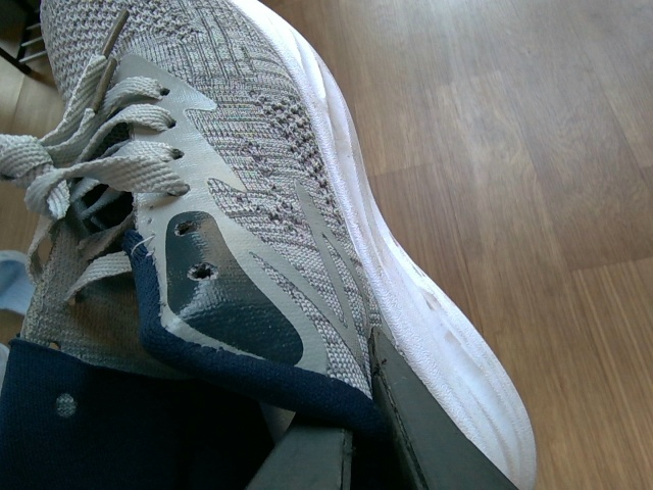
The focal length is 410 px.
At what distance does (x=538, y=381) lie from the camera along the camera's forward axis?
46.1 centimetres

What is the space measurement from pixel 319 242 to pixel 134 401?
64 mm

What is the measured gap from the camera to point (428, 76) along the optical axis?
2.097 feet

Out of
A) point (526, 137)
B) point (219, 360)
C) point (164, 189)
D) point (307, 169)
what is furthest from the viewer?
point (526, 137)

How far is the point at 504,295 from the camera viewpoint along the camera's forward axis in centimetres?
50.5

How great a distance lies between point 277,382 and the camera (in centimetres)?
6.3

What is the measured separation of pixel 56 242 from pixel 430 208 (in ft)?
1.661

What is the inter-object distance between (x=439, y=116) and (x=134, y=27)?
0.538 meters

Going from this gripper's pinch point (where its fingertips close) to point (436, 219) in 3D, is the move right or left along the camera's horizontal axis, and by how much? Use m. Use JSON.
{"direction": "right", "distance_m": 0.141}

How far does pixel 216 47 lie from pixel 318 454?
0.400 ft

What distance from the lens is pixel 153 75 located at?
0.389 feet

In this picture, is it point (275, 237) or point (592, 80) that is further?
point (592, 80)

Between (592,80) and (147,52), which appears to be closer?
(147,52)

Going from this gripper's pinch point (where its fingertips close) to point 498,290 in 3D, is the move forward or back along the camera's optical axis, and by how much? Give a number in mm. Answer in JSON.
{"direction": "forward", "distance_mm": 409}

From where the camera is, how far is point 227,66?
12.4cm

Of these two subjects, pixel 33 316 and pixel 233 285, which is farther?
pixel 33 316

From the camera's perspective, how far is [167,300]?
2.64 inches

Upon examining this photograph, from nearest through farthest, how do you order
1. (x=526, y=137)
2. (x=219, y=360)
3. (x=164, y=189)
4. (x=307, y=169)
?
(x=219, y=360)
(x=164, y=189)
(x=307, y=169)
(x=526, y=137)

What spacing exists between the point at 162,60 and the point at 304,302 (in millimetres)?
96

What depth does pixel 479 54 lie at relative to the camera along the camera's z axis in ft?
2.059

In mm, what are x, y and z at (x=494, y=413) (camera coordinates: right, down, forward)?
(50, 49, 121)

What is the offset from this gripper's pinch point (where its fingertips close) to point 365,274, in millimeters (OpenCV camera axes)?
(4, -15, 26)

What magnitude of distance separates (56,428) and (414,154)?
0.564 metres

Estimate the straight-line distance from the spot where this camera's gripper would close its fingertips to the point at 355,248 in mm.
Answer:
36

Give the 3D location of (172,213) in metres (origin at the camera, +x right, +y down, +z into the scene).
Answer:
(-0.031, -0.007, 0.081)

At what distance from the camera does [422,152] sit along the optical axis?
23.23 inches

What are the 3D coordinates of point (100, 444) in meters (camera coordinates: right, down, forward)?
(-0.054, 0.047, 0.096)
